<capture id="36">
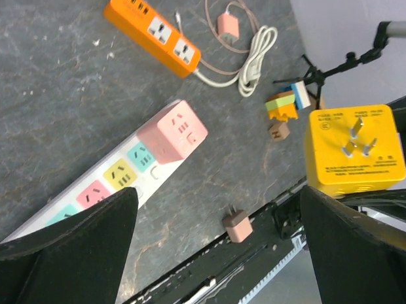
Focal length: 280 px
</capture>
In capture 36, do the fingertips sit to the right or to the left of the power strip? right
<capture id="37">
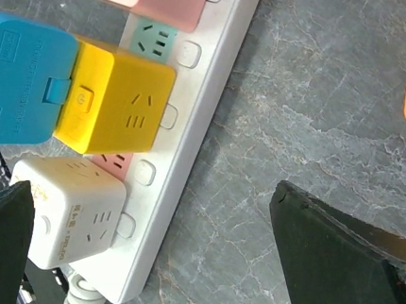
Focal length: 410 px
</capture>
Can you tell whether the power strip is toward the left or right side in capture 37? left
